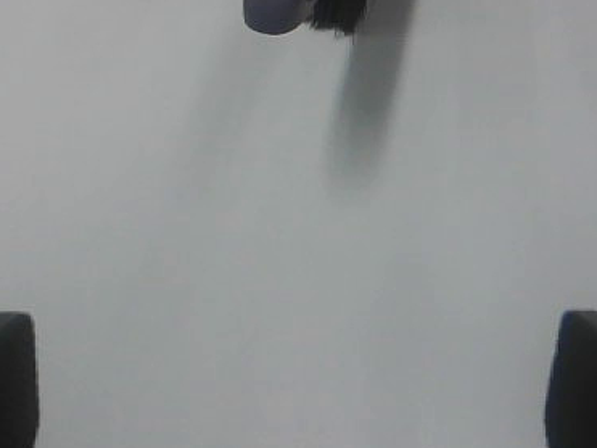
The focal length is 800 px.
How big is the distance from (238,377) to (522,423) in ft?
0.407

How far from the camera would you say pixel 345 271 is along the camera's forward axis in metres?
0.397

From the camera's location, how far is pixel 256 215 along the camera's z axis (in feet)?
1.363

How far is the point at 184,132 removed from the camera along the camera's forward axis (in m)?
0.445

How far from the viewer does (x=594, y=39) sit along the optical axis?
48.7cm

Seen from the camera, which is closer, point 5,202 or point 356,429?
point 356,429

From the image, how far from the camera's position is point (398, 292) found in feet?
1.281

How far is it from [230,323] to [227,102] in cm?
13.9

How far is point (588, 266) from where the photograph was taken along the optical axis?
399 millimetres

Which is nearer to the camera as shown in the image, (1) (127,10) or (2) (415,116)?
(2) (415,116)

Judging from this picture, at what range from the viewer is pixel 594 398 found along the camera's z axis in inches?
4.27

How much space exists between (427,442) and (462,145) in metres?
0.165

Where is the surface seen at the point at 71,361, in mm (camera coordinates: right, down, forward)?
(-103, 62, 372)

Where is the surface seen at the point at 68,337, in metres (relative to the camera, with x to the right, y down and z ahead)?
(-0.106, 0.052, 0.378)

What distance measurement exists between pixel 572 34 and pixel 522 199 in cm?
13.4

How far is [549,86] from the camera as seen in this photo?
0.465m

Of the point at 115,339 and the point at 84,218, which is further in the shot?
the point at 84,218

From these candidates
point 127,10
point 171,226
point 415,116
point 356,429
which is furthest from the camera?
point 127,10

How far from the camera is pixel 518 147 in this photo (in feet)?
1.444

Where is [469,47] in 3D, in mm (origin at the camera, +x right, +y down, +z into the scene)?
(104, -107, 483)

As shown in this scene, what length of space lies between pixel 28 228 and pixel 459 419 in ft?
0.750

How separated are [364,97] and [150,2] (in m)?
0.156

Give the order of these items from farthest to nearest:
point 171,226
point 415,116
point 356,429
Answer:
1. point 415,116
2. point 171,226
3. point 356,429
